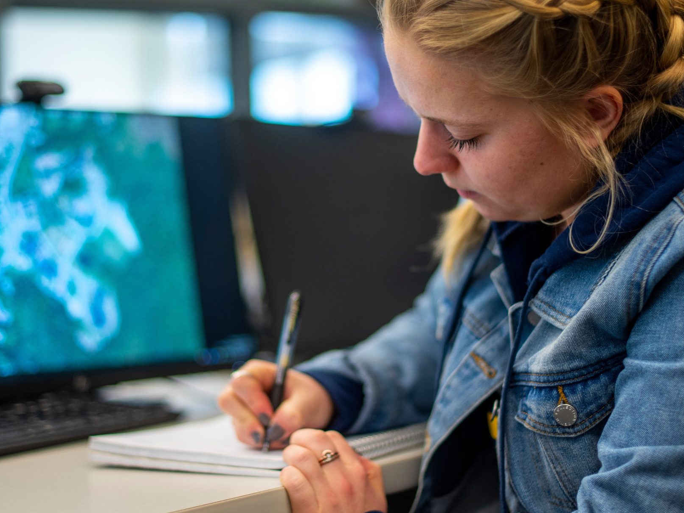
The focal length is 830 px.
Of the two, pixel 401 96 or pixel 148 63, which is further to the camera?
pixel 148 63

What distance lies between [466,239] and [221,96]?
2106 mm

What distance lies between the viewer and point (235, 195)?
1.28m

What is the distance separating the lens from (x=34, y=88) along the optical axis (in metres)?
1.09

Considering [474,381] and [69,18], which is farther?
[69,18]

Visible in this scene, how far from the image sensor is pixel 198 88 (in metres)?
3.00

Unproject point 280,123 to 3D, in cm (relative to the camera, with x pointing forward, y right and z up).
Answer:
(126, -9, 20)

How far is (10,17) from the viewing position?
99.2 inches

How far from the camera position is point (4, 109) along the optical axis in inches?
41.3

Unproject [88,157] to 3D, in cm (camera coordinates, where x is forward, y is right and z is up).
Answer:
(111, -34, 13)

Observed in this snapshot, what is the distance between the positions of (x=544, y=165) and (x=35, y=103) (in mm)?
696

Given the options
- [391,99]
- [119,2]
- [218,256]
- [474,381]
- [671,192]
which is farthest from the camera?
[391,99]

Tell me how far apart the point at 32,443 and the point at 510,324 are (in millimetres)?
508

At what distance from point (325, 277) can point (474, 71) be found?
1.93 ft

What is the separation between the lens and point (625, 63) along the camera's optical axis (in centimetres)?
72

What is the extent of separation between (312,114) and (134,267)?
85.5 inches

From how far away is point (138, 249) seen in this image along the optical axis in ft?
3.74

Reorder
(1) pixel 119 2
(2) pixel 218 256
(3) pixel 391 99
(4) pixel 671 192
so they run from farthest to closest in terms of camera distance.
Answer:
(3) pixel 391 99
(1) pixel 119 2
(2) pixel 218 256
(4) pixel 671 192

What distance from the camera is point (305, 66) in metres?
3.17

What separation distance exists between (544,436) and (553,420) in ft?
0.07

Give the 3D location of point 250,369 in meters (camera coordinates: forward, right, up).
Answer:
(0.93, -0.10, -0.13)

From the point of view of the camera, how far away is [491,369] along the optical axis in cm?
86

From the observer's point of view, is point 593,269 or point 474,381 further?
point 474,381
